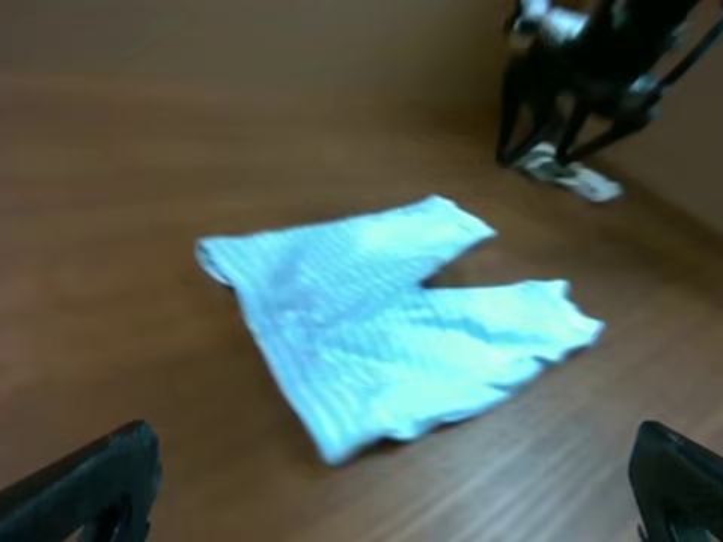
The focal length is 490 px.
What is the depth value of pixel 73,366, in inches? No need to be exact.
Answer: It's roughly 10 inches from the lens.
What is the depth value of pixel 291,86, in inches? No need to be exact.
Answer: It's roughly 26 inches from the lens.
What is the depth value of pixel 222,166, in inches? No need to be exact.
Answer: It's roughly 18 inches from the lens.
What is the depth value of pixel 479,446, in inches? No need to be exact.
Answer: It's roughly 12 inches from the lens.
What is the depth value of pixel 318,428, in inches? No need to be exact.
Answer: It's roughly 11 inches from the lens.
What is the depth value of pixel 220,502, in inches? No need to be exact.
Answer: It's roughly 9 inches from the lens.
